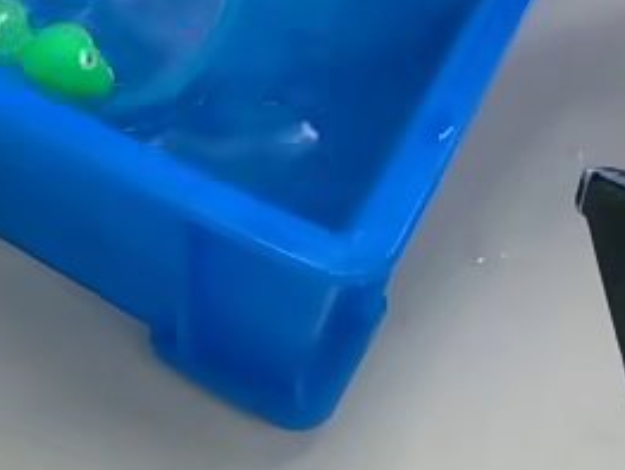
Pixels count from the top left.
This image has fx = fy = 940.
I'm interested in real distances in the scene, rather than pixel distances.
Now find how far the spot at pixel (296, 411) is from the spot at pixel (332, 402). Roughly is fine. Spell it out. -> eight millimetres
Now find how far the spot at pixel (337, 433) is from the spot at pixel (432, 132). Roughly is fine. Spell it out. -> seventy-nine millimetres
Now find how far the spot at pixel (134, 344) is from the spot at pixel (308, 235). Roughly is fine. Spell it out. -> seventy-six millimetres
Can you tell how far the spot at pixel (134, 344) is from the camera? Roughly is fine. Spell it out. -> two hundred twenty-three millimetres
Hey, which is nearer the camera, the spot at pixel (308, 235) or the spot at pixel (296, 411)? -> the spot at pixel (308, 235)
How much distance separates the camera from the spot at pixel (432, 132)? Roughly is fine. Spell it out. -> one hundred eighty-four millimetres
